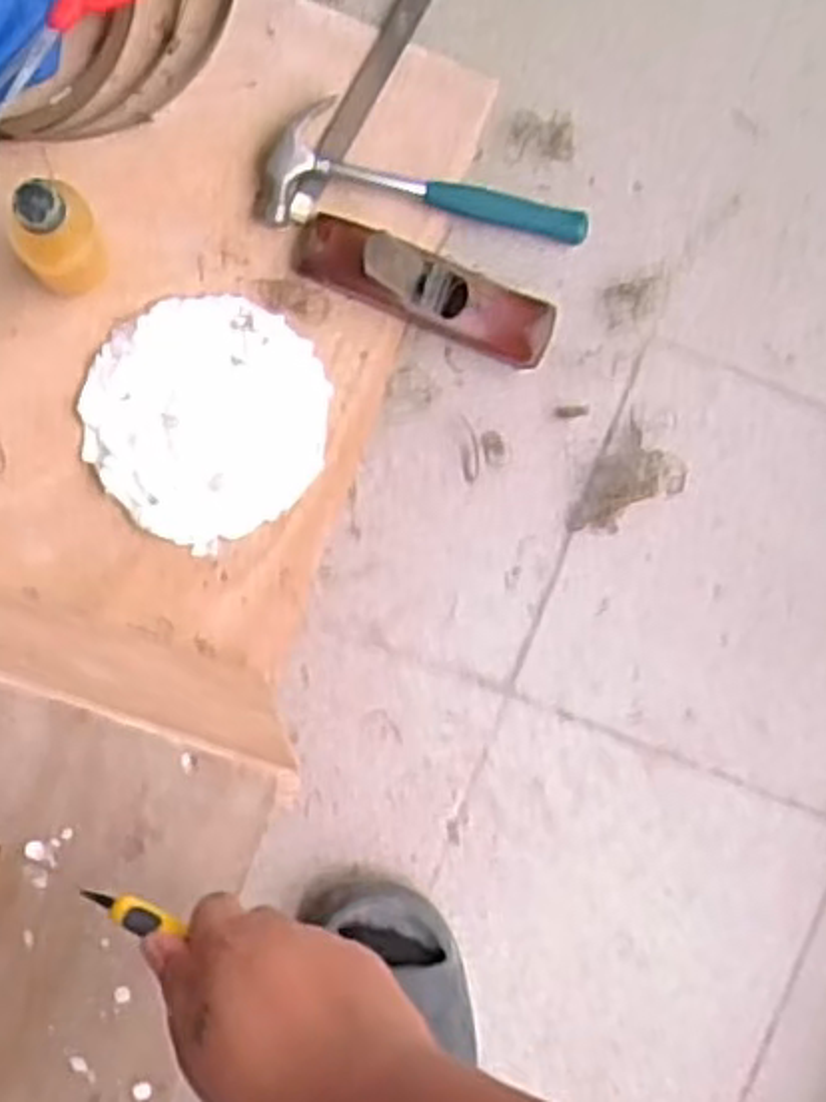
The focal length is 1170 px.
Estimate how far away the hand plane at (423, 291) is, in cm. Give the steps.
Edge pixels: (297, 234), (550, 342)
Physical size ≈ 20.5 cm
Size in the image = √((550 - 297)² + (342 - 234)²) = 275 px
Distance from the camera = focal length × physical size / size in the image = 1170 × 20.5 / 275 = 87.2 cm
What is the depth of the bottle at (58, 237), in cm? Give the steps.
Edge pixels: (60, 180), (60, 296)
Physical size ≈ 7.8 cm
Size in the image = 296 - 180 = 116 px
Distance from the camera = focal length × physical size / size in the image = 1170 × 7.8 / 116 = 78.7 cm
